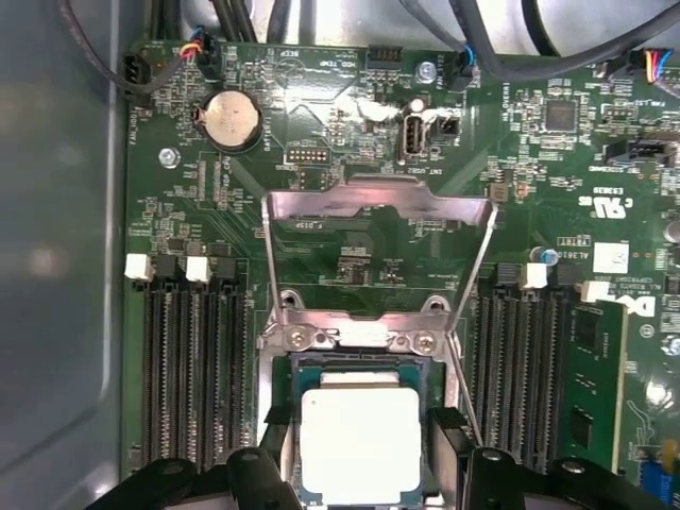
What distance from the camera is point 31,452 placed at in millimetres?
118

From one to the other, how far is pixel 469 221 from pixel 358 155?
49 millimetres

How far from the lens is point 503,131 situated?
0.160 meters

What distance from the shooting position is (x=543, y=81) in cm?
16.0

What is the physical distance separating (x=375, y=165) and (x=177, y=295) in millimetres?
89

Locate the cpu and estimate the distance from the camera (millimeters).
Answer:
(360, 440), 152 millimeters

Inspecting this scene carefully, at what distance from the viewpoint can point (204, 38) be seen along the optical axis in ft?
0.461

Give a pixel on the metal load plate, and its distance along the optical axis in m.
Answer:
(377, 203), 0.160 m

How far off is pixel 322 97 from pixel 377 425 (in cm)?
12.3

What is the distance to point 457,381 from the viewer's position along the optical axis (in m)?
0.162

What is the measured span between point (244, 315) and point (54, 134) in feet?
0.277

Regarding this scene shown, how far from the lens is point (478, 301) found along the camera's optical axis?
161 mm

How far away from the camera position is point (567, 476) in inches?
3.52

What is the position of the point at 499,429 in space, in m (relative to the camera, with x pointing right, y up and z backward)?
(0.062, -0.066, -0.162)

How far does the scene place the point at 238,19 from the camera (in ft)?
0.550

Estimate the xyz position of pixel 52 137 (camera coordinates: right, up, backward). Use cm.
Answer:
(-8.5, 3.6, -12.3)
